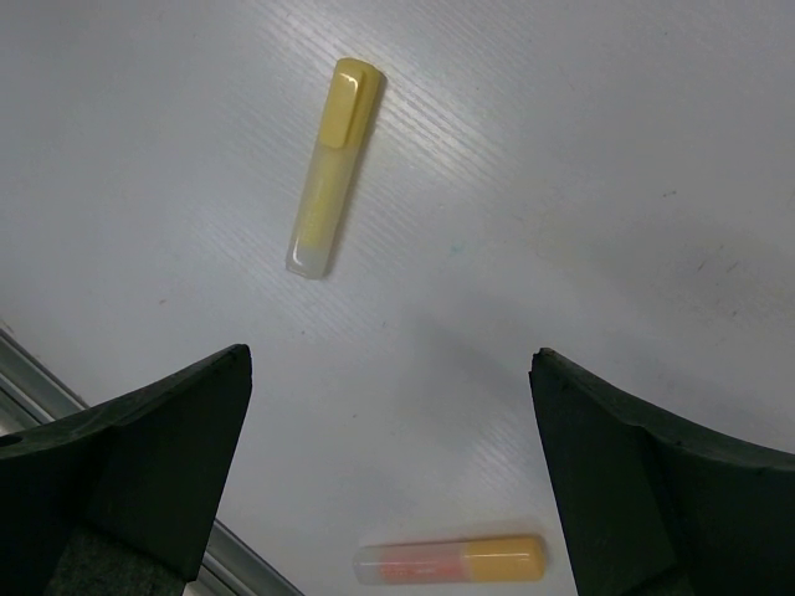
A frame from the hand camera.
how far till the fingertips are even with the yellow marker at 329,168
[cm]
around 13.5 cm

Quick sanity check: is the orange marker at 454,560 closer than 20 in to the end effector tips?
yes

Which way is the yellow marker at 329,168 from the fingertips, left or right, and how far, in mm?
37 mm left

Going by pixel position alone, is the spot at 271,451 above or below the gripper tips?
below

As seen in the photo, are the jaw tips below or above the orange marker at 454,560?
above

